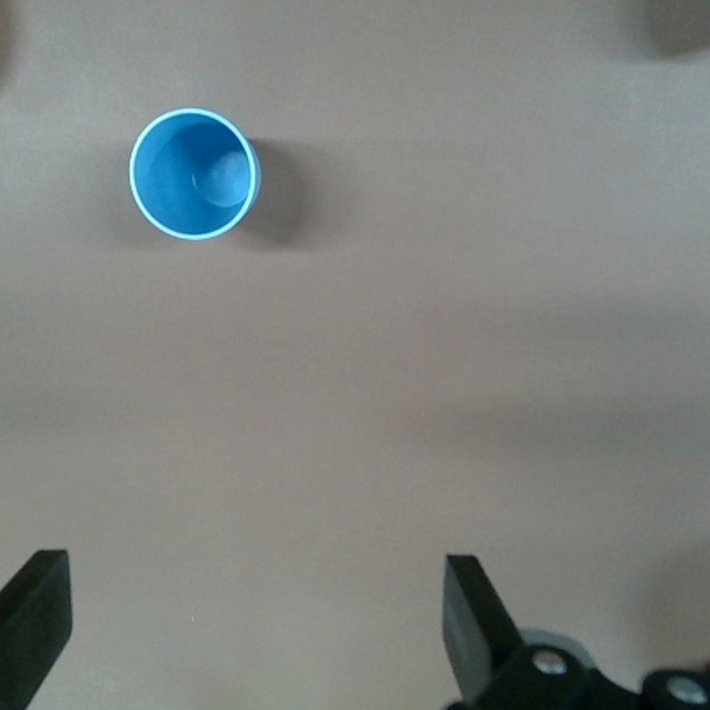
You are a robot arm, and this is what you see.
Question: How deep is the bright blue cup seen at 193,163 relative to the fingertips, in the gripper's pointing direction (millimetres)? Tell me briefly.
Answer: Around 336 millimetres forward.

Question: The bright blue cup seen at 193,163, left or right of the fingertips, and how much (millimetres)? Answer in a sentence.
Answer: My estimate is 70 millimetres to the left.

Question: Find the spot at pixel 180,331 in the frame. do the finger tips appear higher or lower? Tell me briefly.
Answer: The finger tips are lower in the frame.

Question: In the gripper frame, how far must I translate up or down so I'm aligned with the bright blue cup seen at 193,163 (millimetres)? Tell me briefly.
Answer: 154 millimetres up in the tool frame.

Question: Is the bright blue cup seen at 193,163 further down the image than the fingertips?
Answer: No.

